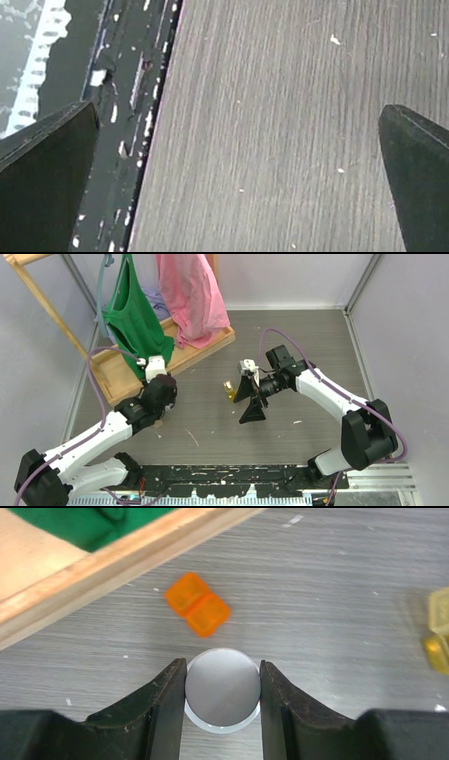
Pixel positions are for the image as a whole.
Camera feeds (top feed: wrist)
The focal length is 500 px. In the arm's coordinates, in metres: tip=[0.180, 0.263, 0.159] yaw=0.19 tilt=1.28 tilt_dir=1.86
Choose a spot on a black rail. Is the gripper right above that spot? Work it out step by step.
Black rail: pixel (144, 2)
Going straight down, the gripper lands at: (324, 182)
Gap right in the picture: about -0.128 m
Gap up in the picture: about 0.138 m
Picture right, in the arm's axes = (cos(yaw), sin(yaw)) = (cos(0.19), sin(0.19)) = (0.982, 0.189)
Picture up, in the arm's axes = (-sin(yaw), cos(yaw)) = (-0.189, 0.982)
Move = gap right * picture right + gap up * picture up = -0.128 * (0.982, 0.189) + 0.138 * (-0.189, 0.982) = (-0.152, 0.111) m
Goal = tip + move = (0.180, 0.263) + (-0.152, 0.111) = (0.028, 0.374) m
Length of the move = sqrt((-0.152)^2 + 0.111^2) = 0.188 m
Lined up (within 0.02 m)? 0.188 >= 0.02, so no
